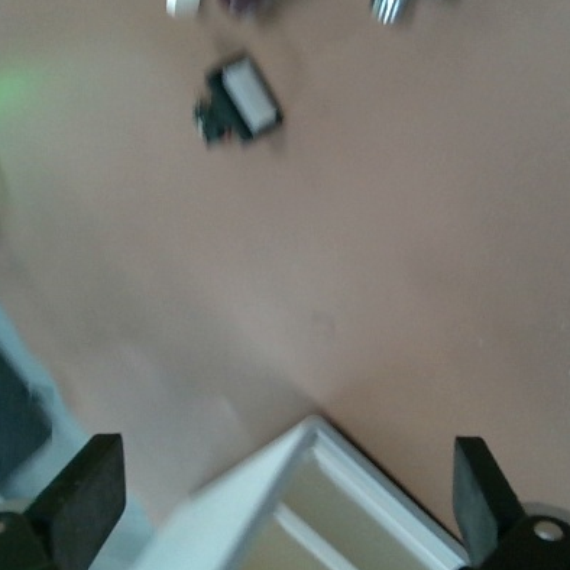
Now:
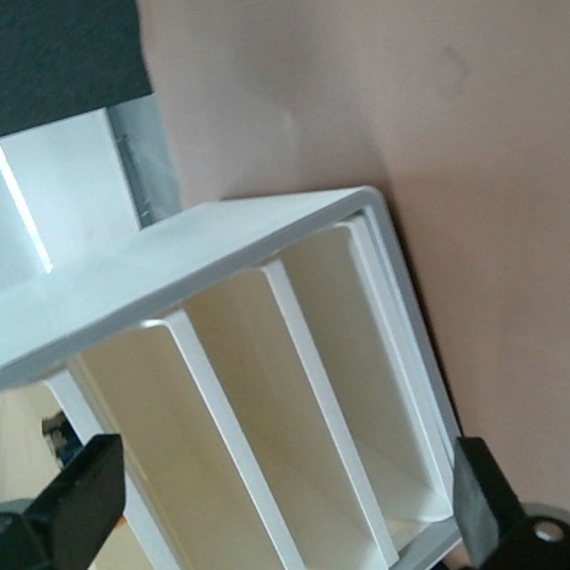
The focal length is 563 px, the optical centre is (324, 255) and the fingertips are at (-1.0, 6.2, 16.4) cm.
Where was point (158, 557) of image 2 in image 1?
out of view
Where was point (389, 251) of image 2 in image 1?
[348, 451]
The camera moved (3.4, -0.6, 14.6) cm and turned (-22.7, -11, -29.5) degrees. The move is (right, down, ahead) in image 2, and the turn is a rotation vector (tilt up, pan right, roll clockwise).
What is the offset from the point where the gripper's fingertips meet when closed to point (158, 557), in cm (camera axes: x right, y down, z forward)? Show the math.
Match in image 1: out of view, so can't triangulate
Estimated depth ≈ 32.7 cm
Right of the camera ≈ -9.7 cm
Down from the camera ≈ 17.8 cm
From the fingertips = (right, down, depth) - fingertips = (-9.7, 17.8, 32.7) - (-1.0, 6.2, 16.4) = (-8.7, 11.6, 16.3) cm
Between the fingers? no
